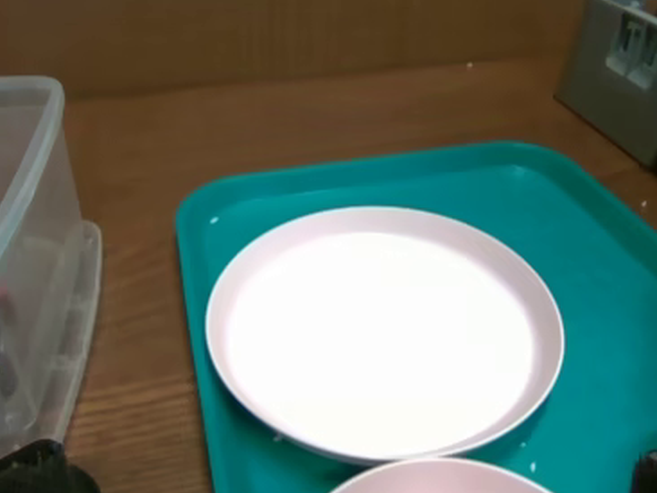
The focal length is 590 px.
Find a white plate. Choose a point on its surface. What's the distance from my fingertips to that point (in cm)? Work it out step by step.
Where the fingertips would meet: at (347, 473), depth ≈ 9.5 cm
White plate: at (385, 330), depth ≈ 32.0 cm
Ahead = object depth - fingertip depth = 32.0 - 9.5 = 22.5 cm
Right of the fingertips ≈ 1.8 cm
Down from the fingertips ≈ 0.1 cm
Straight-line distance = sqrt(ahead^2 + right^2 + down^2) = sqrt(22.5^2 + 1.8^2 + 0.1^2) = 22.6 cm
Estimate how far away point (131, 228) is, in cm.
39.5
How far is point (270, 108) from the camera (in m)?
0.550
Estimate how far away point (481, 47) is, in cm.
65.5
